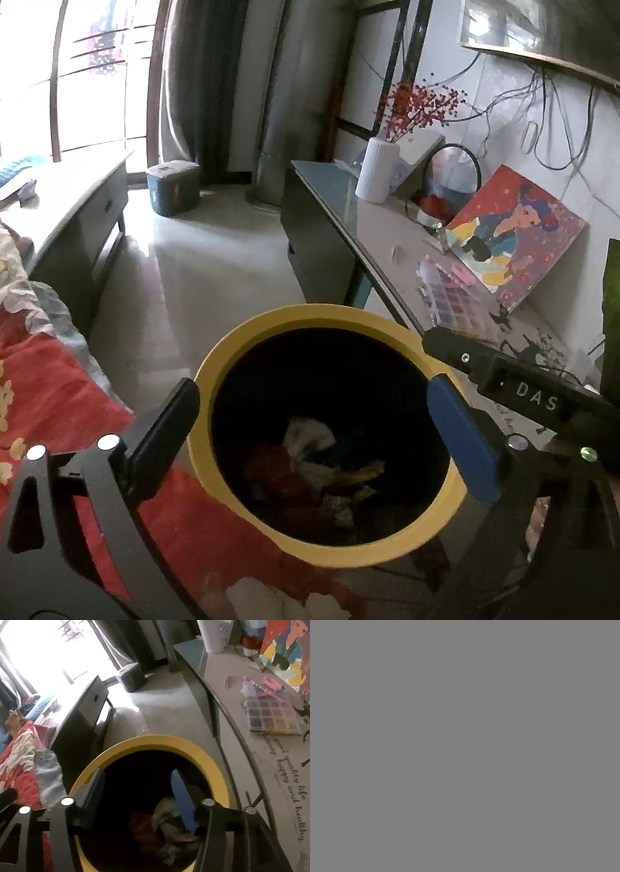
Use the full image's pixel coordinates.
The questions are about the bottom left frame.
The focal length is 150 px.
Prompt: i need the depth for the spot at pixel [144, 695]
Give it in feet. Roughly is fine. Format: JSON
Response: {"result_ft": 5}

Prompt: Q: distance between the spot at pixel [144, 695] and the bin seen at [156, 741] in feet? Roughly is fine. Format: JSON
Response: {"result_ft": 4}

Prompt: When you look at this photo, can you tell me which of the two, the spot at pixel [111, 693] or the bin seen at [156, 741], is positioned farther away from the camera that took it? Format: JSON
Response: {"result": "spot at pixel [111, 693]"}

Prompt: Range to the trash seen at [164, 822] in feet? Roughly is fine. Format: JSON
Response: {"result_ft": 1}

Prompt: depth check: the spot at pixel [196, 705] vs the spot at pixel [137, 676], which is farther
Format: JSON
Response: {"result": "spot at pixel [137, 676]"}

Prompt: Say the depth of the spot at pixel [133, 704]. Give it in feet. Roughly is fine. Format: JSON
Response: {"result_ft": 5}

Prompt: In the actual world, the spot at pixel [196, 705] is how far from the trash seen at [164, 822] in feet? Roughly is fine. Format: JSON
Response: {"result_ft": 3}

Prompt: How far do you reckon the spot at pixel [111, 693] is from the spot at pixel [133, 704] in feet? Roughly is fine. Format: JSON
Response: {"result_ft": 2}

